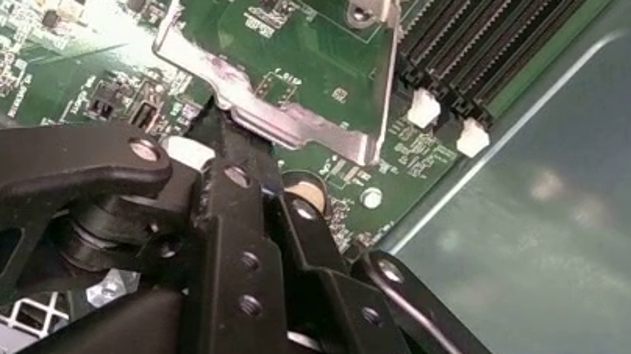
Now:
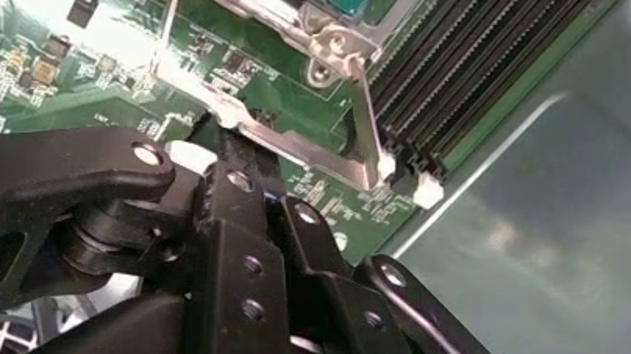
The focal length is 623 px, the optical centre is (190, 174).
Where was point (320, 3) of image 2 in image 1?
out of view
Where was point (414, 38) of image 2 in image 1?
out of view
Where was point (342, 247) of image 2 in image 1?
[377, 203]
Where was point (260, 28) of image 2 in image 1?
out of view
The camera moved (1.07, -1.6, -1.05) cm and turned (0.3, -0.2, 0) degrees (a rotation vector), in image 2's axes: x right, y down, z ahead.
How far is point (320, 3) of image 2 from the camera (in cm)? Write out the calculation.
In image 1: out of view, so can't triangulate
Estimated depth ≈ 18.2 cm
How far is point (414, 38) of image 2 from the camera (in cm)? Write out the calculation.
In image 1: out of view, so can't triangulate
Estimated depth ≈ 19.0 cm
